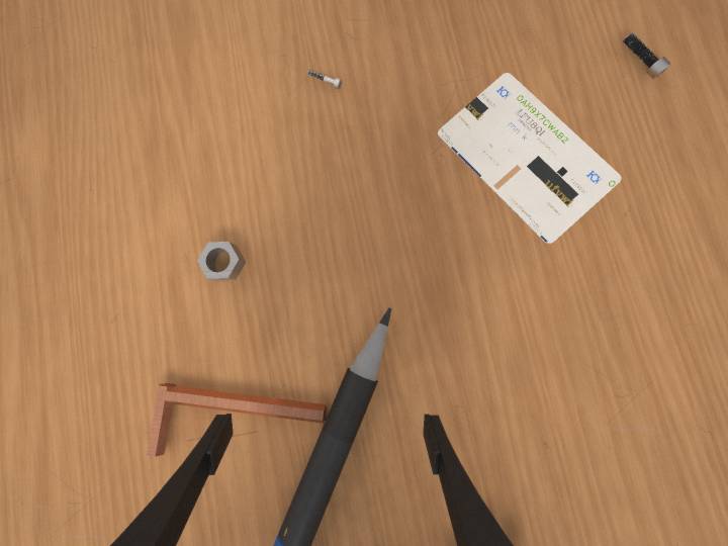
### So how far away from us is the surface at (x=319, y=359) in this picture? Round it. Tell me briefly.
I'd estimate 19 centimetres.

### what is distance between the nut @ (x=213, y=254) and the card @ (x=529, y=157)
Round it. Tell me briefly.
I get 18 centimetres.

### Range to the hex key @ (x=222, y=402)? Round it. Tell me briefly.
Close to 18 centimetres.

